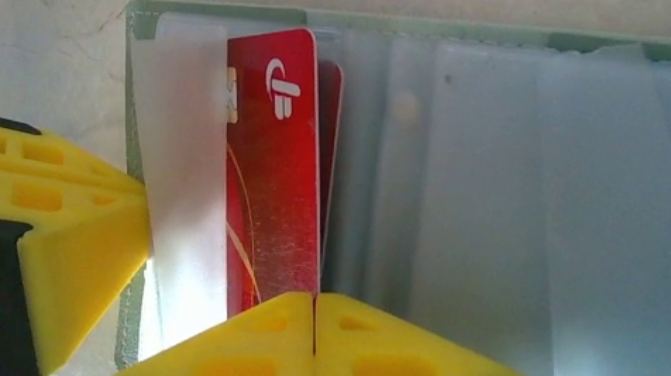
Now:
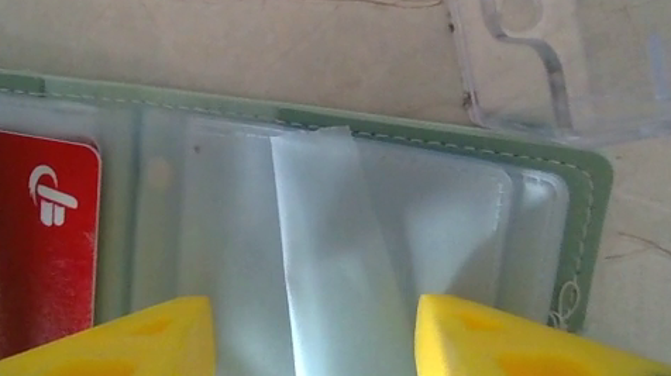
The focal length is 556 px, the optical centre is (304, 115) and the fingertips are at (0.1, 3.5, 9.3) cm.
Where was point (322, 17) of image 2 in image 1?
out of view
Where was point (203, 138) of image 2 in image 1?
[455, 66]
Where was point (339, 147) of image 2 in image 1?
[625, 69]
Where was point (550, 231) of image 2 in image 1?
out of view
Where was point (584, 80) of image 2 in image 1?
out of view
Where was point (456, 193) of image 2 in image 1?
out of view
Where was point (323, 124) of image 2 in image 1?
[604, 45]
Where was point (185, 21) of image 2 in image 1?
out of view
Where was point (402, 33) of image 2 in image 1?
out of view
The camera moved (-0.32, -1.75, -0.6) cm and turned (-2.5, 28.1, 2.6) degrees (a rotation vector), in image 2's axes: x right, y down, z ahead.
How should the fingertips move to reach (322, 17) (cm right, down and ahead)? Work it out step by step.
Match in image 1: out of view, so can't triangulate
Estimated depth ~ 10.2 cm
Right of the camera = (x - centre x) * depth / focal length = (322 - 304) * 10.2 / 556 = 0.3 cm
Down from the camera = (y - centre y) * depth / focal length = (17 - 115) * 10.2 / 556 = -1.8 cm
Offset = (right, down, depth) - fingertips = (0.3, -1.8, 10.2) - (0.1, 3.5, 9.3) = (0.2, -5.3, 0.9) cm
Between the fingers? no
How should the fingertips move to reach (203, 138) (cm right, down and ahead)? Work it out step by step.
Match in image 1: (455, 66)
Lens distortion: small
With the camera's turn undone = (455, 66) rotated by (2.5, -28.1, -2.6) degrees = (174, 41)
Parallax in y = 41 - 138 = -97 px
Pixels from centre = 41 - 115 = -74 px
Depth = (focal length * move down - pixels from centre * move ahead) / parallax = (556 * (-1.75) - (-74) * (-0.6)) / (-97) = (-973 - 44.4) / (-97) = -1017.4 / (-97) = 10.5 cm
Right of the camera = (x - centre x) * depth / focal length = (203 - 304) * 10.5 / 556 = -1.9 cm
Down from the camera = (y - centre y) * depth / focal length = (138 - 115) * 10.5 / 556 = 0.4 cm
Offset = (right, down, depth) - fingertips = (-1.9, 0.4, 10.5) - (0.1, 3.5, 9.3) = (-2.0, -3.1, 1.2) cm
Between the fingers? no
